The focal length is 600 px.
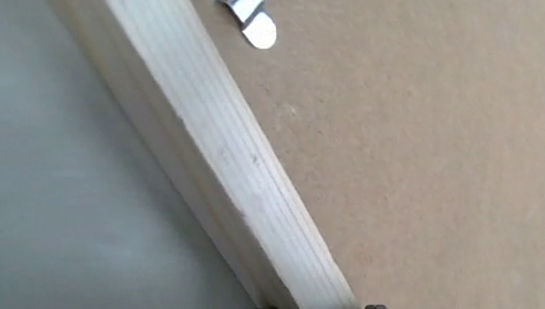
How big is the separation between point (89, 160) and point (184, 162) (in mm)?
18

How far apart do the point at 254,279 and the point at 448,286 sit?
8.1 centimetres

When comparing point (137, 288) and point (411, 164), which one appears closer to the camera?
point (137, 288)

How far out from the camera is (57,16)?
0.388ft

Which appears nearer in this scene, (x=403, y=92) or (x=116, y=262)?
(x=116, y=262)

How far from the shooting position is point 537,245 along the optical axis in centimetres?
22.7

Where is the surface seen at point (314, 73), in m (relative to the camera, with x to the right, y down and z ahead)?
(0.011, -0.020, 0.152)

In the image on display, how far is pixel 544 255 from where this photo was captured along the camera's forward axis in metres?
0.232

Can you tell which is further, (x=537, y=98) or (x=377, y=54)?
(x=537, y=98)

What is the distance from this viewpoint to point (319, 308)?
5.61 inches

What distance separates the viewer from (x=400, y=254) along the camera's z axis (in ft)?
0.576

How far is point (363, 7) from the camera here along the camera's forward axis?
16.3 centimetres

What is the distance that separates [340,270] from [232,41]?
6.0 cm

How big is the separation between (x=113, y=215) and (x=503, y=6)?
0.150 m

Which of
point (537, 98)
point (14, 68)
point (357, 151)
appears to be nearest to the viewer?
point (14, 68)

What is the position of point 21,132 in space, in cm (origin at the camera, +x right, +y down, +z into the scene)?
(-4.5, -0.3, 11.5)

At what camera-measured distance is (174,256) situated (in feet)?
0.443

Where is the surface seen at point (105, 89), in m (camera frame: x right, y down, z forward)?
(-0.032, -0.012, 0.124)

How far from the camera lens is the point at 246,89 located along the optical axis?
0.461 feet

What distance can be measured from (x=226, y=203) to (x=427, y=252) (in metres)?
0.082

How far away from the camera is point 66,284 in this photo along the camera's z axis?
0.121m

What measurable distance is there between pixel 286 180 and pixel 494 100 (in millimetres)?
101

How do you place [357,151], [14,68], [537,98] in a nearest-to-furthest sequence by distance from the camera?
1. [14,68]
2. [357,151]
3. [537,98]
